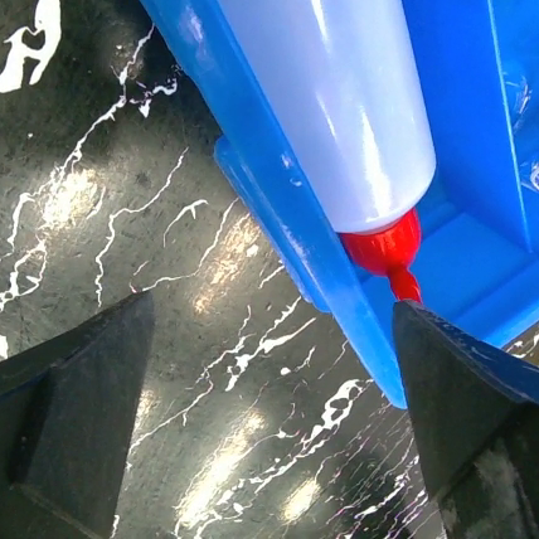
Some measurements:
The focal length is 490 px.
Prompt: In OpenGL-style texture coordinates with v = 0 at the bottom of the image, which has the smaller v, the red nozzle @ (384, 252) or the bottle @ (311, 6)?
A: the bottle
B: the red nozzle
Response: B

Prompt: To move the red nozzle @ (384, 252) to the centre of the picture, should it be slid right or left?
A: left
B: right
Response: A

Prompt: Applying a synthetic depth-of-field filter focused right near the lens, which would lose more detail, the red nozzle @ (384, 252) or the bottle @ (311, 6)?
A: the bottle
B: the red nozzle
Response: B

